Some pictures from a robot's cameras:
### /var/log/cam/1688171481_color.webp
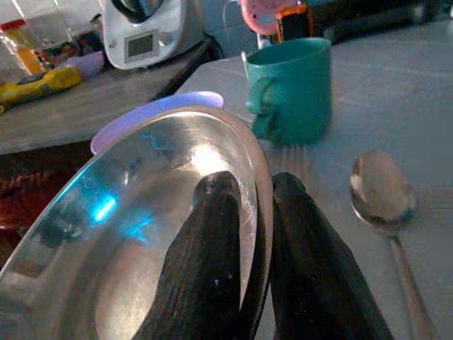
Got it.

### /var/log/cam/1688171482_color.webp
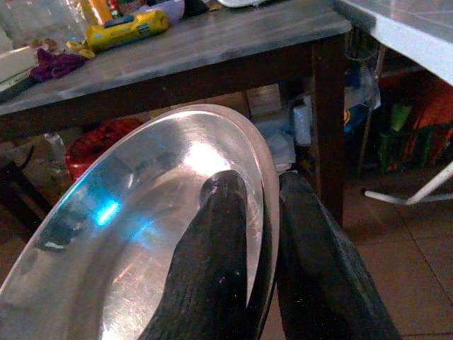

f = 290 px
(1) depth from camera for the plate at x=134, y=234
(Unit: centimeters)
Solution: 18.0 cm
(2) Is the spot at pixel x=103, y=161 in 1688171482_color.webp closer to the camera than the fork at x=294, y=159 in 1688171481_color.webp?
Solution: yes
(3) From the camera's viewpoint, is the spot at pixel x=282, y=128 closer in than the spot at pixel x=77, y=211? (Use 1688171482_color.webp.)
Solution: no
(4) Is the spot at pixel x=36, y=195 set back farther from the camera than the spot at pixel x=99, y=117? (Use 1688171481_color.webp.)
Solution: yes
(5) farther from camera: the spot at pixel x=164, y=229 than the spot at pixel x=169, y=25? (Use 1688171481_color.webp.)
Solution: no
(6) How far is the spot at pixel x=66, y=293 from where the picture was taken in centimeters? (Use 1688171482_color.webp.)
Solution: 16.4 cm
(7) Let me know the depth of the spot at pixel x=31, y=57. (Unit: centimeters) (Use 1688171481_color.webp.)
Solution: 102.9 cm
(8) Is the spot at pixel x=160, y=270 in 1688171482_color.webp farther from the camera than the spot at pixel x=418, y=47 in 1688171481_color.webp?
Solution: no
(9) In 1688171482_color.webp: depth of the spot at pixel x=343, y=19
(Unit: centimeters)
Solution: 54.0 cm
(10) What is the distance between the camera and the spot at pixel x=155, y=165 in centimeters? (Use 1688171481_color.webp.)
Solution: 17.3 cm
